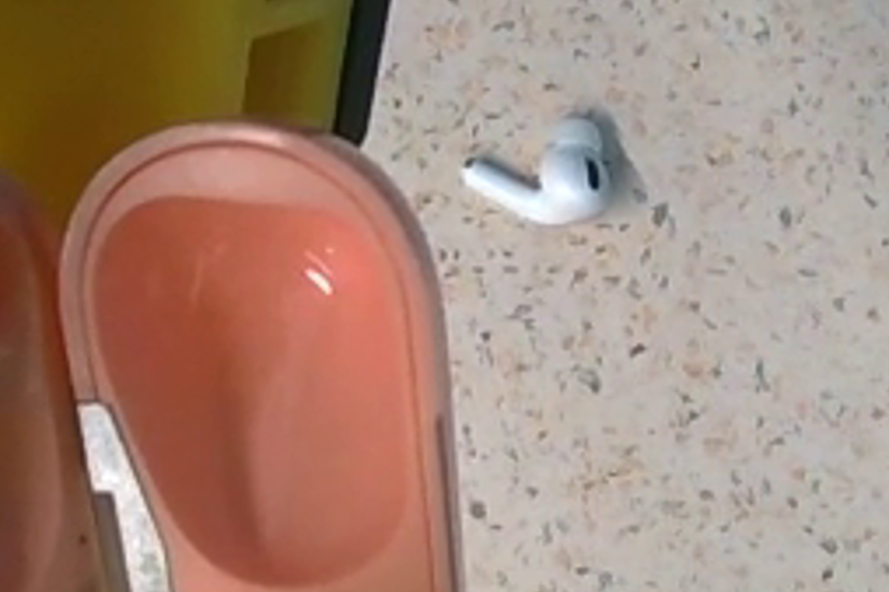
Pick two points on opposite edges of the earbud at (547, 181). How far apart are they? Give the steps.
Real span ≈ 2.5 cm
Edge pixels: (500, 202), (606, 157)
Span in the image = √((606 − 500)² + (202 − 157)²) = 115 px
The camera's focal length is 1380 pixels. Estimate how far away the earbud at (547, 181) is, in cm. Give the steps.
Distance = focal length × real span ÷ span in the image = 1380 × 2.5 ÷ 115 = 30.0 cm
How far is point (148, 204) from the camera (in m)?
0.078
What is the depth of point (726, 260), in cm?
29.2
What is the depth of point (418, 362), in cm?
7.5
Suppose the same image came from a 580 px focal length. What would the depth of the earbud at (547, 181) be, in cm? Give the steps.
Distance = focal length × real span ÷ span in the image = 580 × 2.5 ÷ 115 = 12.6 cm
